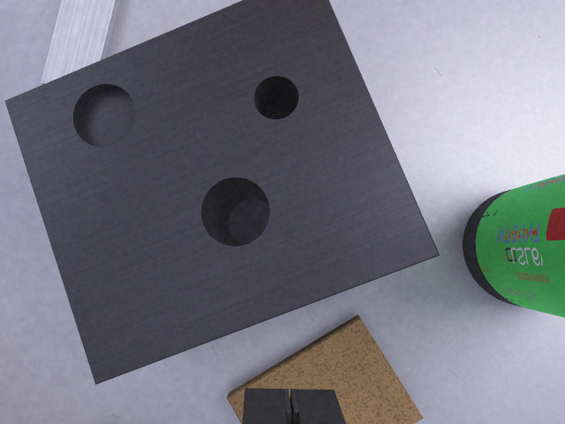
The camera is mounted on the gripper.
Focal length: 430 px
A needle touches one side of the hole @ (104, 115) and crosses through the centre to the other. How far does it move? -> 25 mm
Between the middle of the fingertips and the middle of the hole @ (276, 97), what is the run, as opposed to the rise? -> 108 mm
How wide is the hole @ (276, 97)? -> 16 mm
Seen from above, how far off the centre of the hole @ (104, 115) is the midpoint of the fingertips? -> 124 mm
